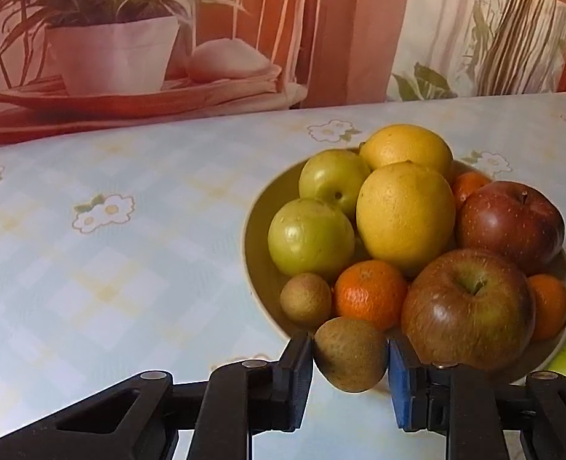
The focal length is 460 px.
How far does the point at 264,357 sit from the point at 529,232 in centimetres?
14.9

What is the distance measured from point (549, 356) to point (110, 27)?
454 millimetres

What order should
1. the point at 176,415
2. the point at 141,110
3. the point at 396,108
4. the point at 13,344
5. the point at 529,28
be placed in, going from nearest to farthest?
the point at 176,415
the point at 13,344
the point at 396,108
the point at 141,110
the point at 529,28

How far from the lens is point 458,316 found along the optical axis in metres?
0.18

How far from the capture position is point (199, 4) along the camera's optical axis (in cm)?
41.2

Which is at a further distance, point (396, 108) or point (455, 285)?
point (396, 108)

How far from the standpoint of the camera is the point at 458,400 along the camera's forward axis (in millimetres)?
82

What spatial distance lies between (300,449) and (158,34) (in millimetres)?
395

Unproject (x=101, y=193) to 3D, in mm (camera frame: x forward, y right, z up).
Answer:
(313, -130, 26)

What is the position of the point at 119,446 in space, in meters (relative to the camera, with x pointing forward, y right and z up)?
(0.068, -0.028, -0.036)

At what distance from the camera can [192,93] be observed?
47.5 centimetres

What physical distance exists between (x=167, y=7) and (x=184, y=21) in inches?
0.95

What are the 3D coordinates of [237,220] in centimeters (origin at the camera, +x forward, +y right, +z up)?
(29.6, -2.9, 0.6)

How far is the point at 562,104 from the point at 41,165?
0.56 meters

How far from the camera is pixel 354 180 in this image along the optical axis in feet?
0.87

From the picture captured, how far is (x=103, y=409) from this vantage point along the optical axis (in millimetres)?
86

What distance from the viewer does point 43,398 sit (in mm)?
198

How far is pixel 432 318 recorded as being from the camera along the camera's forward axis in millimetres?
183

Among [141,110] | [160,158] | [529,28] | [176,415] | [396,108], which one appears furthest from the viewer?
[529,28]

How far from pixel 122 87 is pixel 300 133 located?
21.0cm

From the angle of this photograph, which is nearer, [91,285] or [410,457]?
[410,457]

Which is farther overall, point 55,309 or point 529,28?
point 529,28

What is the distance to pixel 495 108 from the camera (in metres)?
0.45
